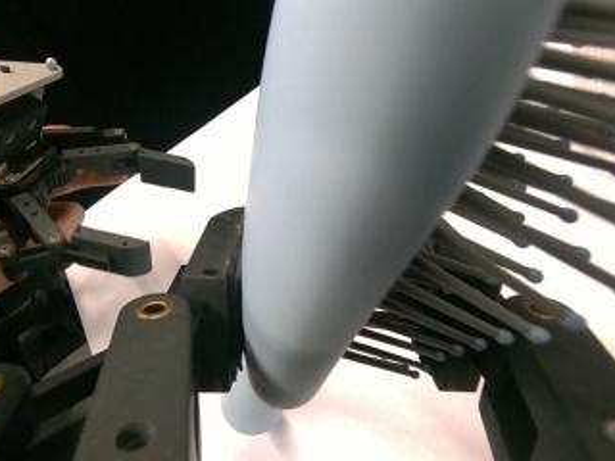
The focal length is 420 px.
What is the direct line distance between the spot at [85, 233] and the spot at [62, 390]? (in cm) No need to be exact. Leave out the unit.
17

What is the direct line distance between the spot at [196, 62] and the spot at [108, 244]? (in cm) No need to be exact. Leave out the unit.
101

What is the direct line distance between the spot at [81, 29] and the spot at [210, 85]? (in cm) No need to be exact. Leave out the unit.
33

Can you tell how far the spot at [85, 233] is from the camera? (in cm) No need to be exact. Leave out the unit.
21

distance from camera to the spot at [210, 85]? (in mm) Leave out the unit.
1134

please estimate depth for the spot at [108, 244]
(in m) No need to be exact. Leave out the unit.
0.21

